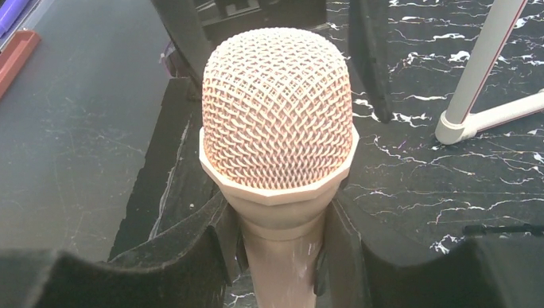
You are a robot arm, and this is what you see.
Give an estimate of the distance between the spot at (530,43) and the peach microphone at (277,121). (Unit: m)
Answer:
0.655 metres
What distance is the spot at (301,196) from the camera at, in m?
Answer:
0.098 metres
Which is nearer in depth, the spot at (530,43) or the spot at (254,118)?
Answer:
the spot at (254,118)
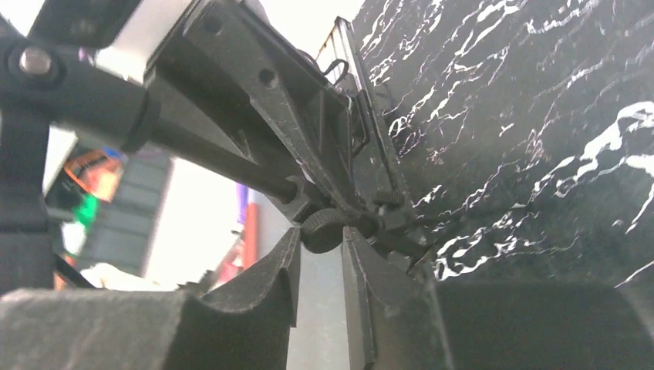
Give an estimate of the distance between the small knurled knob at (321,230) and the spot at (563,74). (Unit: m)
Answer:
0.272 metres
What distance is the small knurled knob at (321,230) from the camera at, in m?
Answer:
0.151 metres
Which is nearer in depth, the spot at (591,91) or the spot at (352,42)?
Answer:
the spot at (591,91)
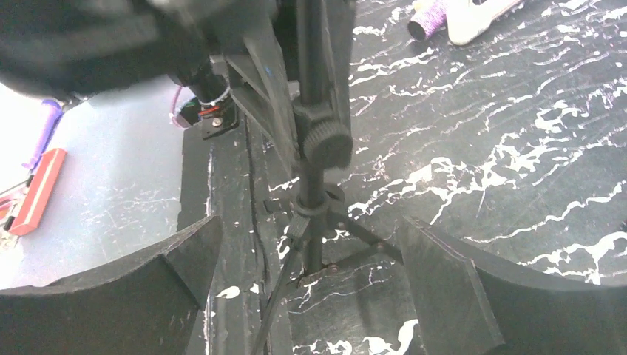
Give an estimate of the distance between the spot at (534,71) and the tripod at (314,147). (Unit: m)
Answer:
0.363 metres
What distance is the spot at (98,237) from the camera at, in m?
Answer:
0.516 metres
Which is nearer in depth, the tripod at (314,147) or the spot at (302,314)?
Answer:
the tripod at (314,147)
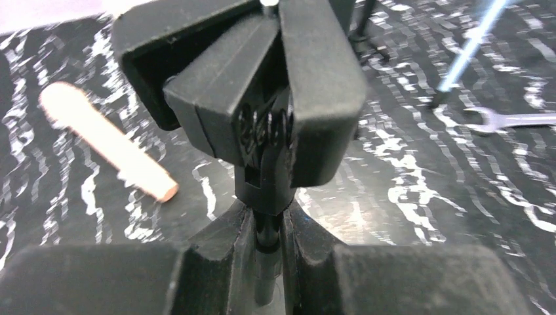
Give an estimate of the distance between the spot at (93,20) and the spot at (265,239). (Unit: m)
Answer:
0.556 metres
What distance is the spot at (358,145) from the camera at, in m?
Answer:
0.341 metres
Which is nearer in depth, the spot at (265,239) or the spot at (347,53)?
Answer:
the spot at (347,53)
